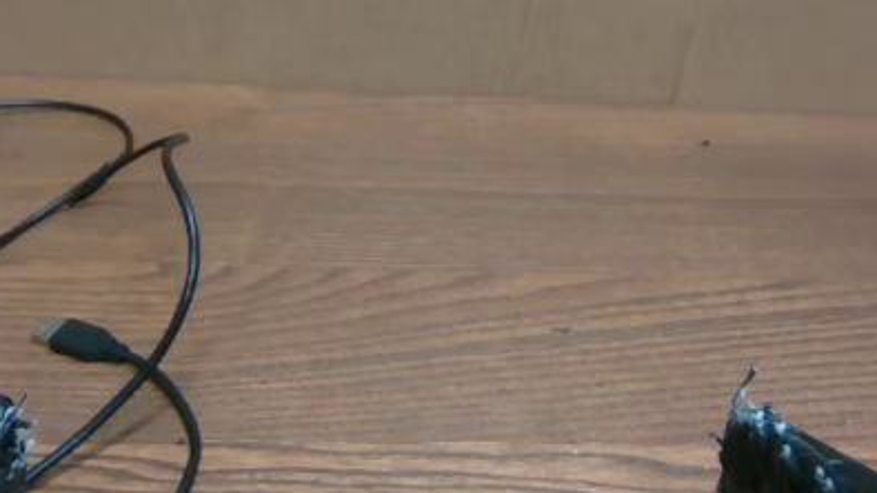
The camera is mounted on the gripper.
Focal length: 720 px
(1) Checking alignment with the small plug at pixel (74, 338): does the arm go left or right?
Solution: The side of the gripper that the small plug at pixel (74, 338) is on is the left.
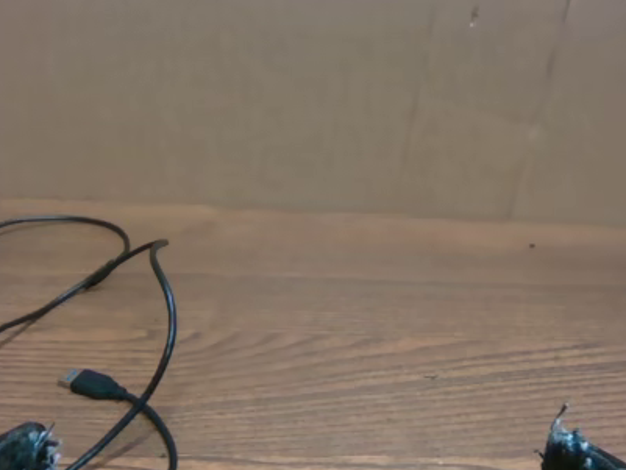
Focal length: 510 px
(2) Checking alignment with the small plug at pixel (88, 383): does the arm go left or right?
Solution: The side of the gripper that the small plug at pixel (88, 383) is on is the left.
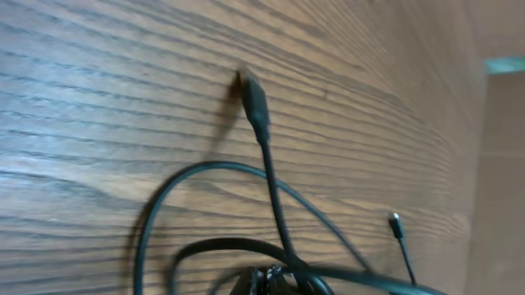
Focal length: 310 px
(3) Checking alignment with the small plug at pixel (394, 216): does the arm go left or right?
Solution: The side of the gripper that the small plug at pixel (394, 216) is on is the right.
